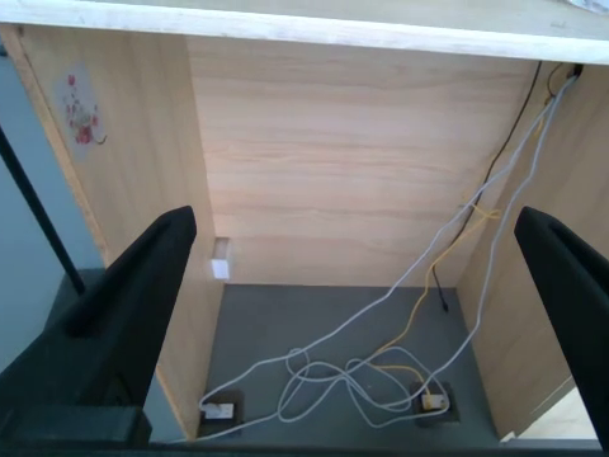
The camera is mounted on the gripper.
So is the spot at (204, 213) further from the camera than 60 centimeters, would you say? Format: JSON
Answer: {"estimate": true}
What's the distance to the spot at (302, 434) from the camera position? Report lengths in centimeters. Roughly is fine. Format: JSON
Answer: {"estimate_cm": 106}
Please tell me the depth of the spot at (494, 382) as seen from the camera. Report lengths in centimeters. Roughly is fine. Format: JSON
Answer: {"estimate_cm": 110}
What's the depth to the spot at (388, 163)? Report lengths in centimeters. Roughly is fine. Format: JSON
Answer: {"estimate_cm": 102}
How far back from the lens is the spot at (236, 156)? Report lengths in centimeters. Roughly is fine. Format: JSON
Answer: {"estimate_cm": 101}
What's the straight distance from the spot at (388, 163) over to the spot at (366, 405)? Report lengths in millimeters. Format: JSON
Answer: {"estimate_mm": 619}
